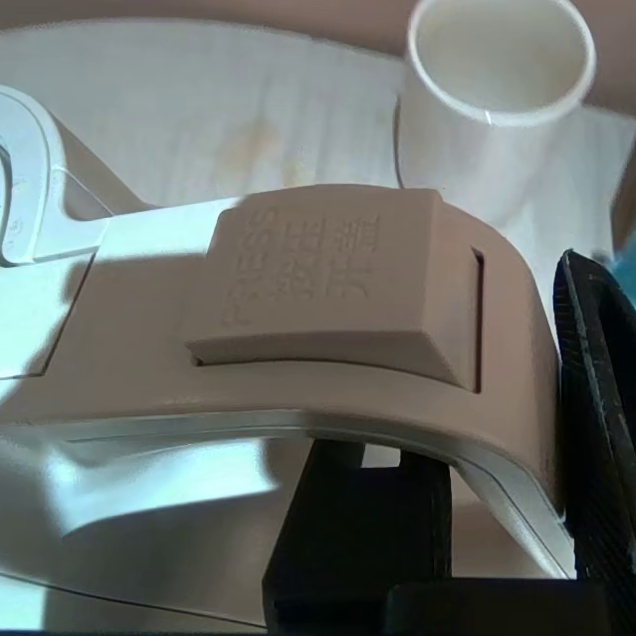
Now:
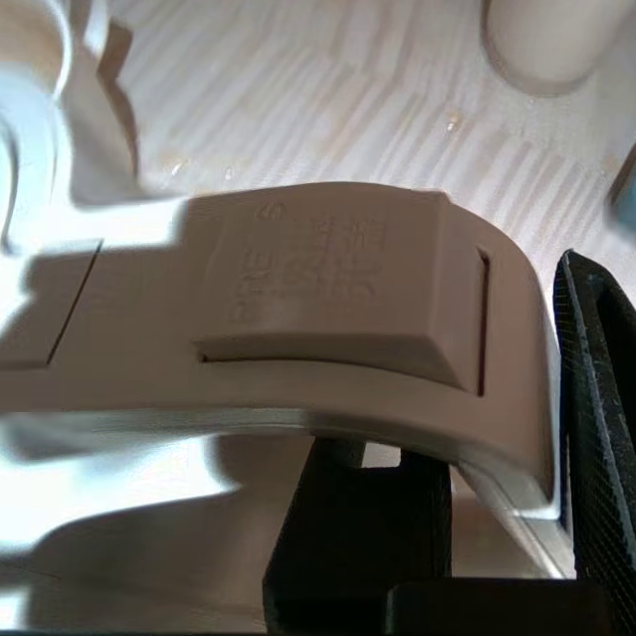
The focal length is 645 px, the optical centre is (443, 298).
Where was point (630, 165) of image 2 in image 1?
hidden
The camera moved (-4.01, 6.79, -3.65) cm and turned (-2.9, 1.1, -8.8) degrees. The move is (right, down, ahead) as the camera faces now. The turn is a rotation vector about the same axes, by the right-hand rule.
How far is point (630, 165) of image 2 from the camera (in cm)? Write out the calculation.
Same point in image 1: hidden, so can't triangulate
Depth ≈ 35.4 cm
